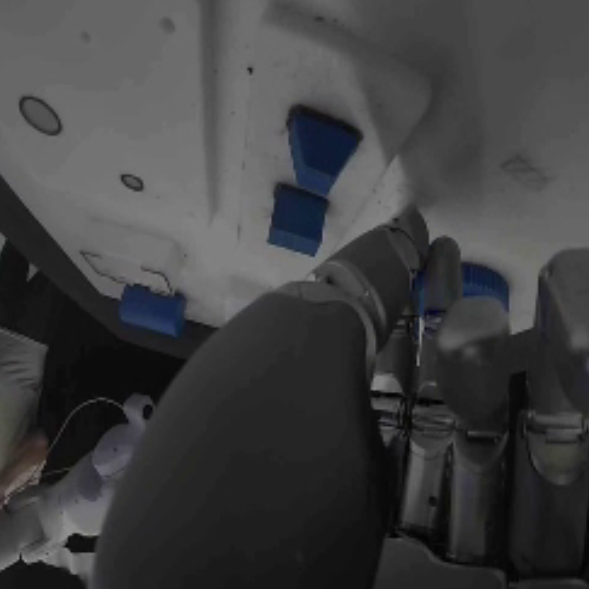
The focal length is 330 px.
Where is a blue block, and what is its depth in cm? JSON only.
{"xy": [321, 146], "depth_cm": 9.3}
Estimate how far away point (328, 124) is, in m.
0.094
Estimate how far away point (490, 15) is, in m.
0.063
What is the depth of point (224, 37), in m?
0.081
